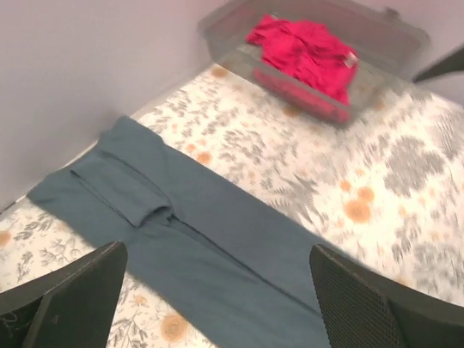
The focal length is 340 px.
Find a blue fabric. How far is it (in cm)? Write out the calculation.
Pixel: (226, 258)
Edges: (179, 312), (264, 204)
Apparent size = √((264 − 179)² + (312 − 204)²) = 137 px
Actual size ≈ 23.5 cm
Distance = focal length × actual size / apparent size = 340 × 23.5 / 137 = 58.3 cm
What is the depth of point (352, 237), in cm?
56.7
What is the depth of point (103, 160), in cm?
64.2
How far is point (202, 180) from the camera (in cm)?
62.8
